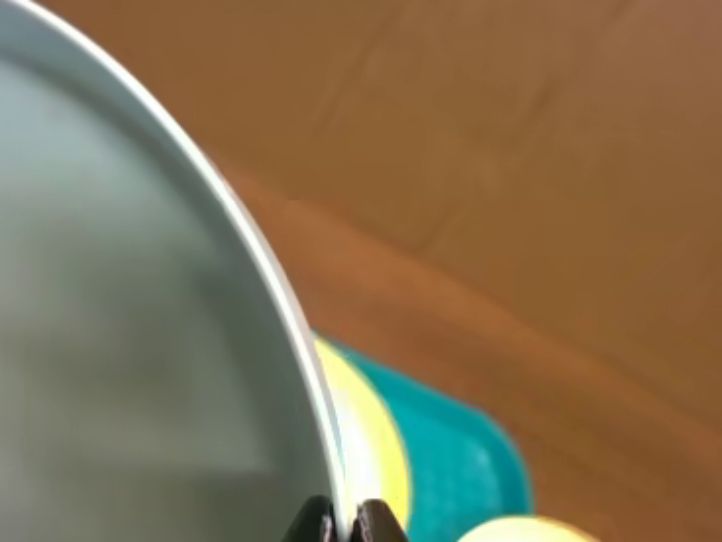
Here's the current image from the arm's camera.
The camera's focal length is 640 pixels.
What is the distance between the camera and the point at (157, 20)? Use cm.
52.3 centimeters
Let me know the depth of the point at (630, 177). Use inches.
23.3 inches
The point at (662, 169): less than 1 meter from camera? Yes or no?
yes
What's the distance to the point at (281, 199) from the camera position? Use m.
0.582 meters
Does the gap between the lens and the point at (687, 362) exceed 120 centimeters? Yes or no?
no
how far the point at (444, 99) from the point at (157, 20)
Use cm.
24.6 centimeters
